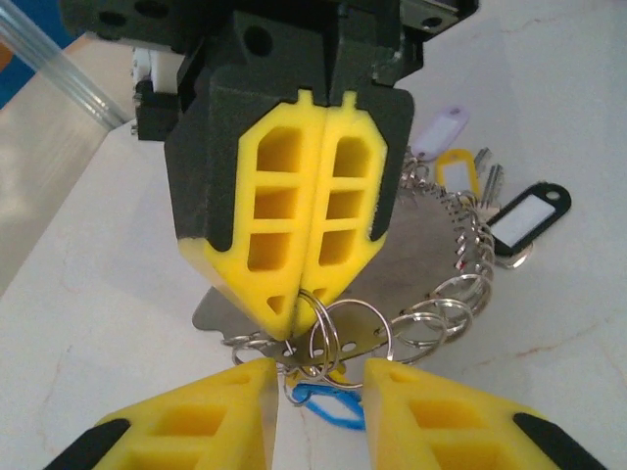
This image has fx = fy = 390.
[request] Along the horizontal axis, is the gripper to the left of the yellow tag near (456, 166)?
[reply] Yep
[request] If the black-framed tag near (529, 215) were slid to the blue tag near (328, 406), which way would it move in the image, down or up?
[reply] down
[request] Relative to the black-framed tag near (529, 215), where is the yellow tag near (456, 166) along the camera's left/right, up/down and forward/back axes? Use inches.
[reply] left: 0.8 / up: 1.2 / forward: 1.7
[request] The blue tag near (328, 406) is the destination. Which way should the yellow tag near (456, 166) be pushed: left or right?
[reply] left
